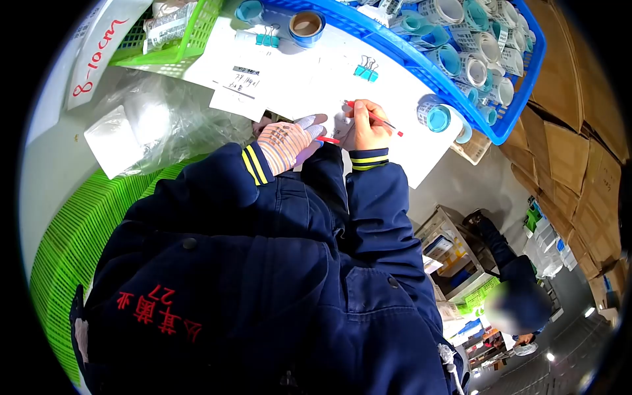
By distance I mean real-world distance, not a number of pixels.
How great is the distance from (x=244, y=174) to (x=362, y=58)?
0.932 ft

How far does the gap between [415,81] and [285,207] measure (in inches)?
13.77

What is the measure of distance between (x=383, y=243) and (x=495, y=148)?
1.624 meters

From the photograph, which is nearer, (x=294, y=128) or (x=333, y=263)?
(x=333, y=263)

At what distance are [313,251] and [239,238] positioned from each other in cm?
7.4

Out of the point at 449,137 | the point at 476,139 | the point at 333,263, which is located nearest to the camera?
the point at 333,263

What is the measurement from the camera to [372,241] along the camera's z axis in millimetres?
335

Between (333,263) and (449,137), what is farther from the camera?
(449,137)

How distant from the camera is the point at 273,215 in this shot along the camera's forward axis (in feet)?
1.064

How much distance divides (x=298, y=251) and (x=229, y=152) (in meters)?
0.171

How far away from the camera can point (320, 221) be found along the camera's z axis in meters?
0.360

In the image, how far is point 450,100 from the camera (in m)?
0.320

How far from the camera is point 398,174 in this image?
0.315 metres

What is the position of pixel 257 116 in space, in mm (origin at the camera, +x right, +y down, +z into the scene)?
(-130, -174, 327)

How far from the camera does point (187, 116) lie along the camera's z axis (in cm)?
63.9

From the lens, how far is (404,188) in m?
0.326

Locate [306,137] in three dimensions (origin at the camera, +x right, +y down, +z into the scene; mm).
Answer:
(-33, -113, 299)

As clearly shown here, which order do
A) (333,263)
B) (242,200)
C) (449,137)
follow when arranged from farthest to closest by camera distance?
(449,137) → (242,200) → (333,263)

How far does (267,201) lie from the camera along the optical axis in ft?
1.115

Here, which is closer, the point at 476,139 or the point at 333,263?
the point at 333,263

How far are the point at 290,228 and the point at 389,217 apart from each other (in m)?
0.160

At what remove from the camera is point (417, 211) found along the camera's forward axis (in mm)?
1580

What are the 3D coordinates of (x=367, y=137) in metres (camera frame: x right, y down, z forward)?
(0.064, -0.119, 0.308)
